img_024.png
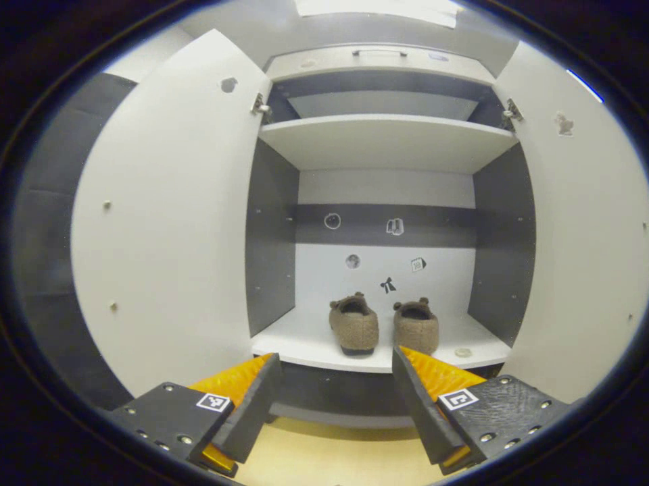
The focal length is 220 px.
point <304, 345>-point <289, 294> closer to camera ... Point <304, 345>.
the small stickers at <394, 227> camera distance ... 551 millimetres.
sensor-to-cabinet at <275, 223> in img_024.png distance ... 492 millimetres.
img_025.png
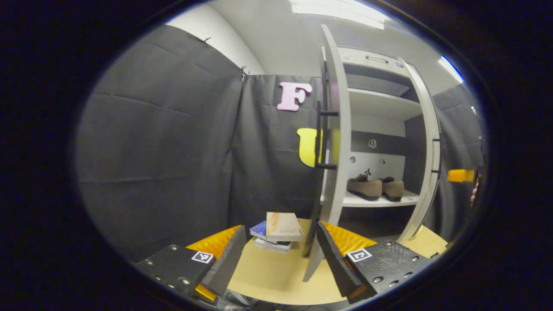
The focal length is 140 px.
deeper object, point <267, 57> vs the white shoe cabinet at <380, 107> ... Point <267, 57>.
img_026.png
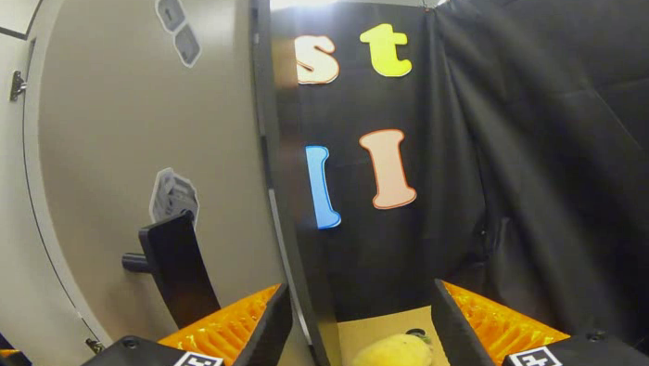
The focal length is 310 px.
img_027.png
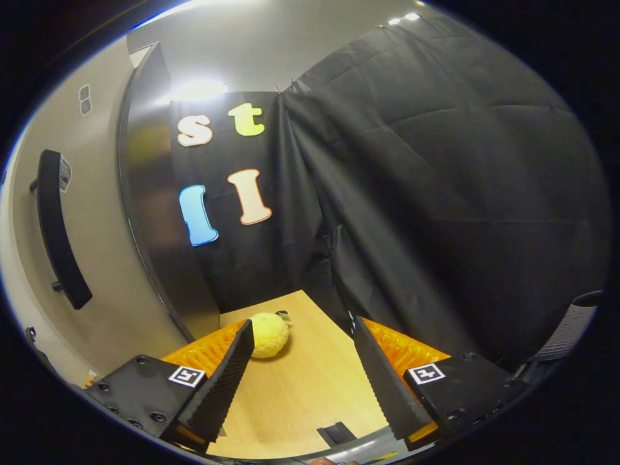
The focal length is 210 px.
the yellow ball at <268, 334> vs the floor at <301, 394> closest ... The floor.
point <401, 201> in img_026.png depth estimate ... 1034 millimetres.
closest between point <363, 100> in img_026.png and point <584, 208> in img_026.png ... Point <584, 208> in img_026.png.
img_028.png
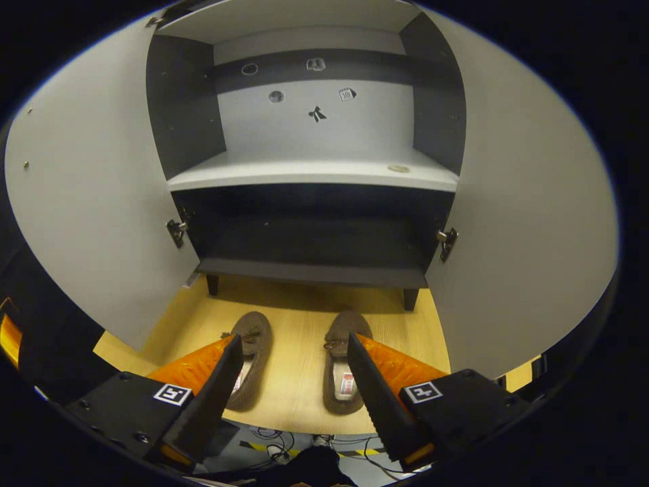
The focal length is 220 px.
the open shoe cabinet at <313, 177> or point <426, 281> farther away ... Point <426, 281>.
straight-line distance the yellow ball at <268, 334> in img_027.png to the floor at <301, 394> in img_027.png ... 208 millimetres.
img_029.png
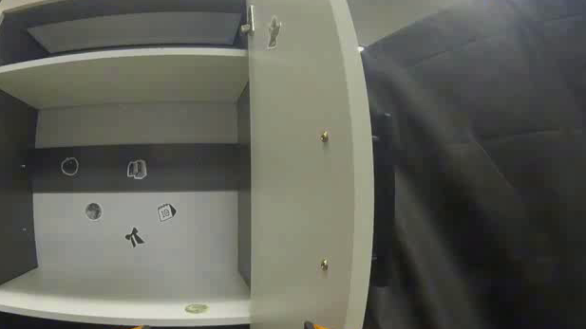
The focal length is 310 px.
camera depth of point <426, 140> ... 1025 millimetres.
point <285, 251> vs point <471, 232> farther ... Point <471, 232>.
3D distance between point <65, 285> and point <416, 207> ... 1061 millimetres.
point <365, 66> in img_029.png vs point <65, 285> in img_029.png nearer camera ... Point <65, 285> in img_029.png.
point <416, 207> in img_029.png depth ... 1019 millimetres.
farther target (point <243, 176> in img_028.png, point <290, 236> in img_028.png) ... Point <290, 236> in img_028.png.
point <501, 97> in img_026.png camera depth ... 817 millimetres.
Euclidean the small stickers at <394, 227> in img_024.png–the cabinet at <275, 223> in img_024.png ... 308 millimetres.
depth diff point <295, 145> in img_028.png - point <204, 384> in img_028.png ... 424 millimetres.
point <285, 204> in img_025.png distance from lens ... 1033 millimetres.
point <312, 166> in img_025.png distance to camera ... 1022 millimetres.
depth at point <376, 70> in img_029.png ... 1315 millimetres.
